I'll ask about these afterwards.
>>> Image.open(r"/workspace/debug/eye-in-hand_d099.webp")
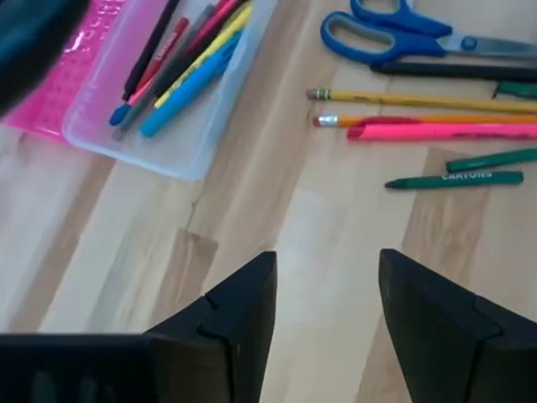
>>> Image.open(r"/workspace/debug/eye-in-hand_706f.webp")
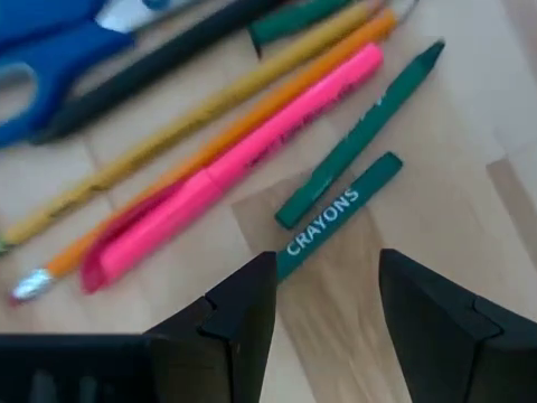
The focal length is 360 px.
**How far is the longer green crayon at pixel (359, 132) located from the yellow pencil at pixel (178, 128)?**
6.7 centimetres

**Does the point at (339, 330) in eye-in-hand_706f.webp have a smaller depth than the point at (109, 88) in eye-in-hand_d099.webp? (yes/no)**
Yes

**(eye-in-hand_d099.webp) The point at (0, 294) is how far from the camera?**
34.5 centimetres

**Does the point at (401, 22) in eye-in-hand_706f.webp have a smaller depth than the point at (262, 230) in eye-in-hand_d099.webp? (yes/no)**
Yes

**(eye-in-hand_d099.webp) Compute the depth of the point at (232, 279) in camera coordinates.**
8.5 centimetres

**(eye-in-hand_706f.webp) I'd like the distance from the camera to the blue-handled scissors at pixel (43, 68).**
14.4 centimetres

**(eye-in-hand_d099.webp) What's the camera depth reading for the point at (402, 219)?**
24.7 centimetres

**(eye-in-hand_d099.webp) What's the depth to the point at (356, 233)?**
25.5 centimetres

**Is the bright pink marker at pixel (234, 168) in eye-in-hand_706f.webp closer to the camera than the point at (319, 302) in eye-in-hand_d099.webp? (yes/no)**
Yes

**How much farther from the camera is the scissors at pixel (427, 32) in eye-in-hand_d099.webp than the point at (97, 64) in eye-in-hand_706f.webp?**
12.3 centimetres

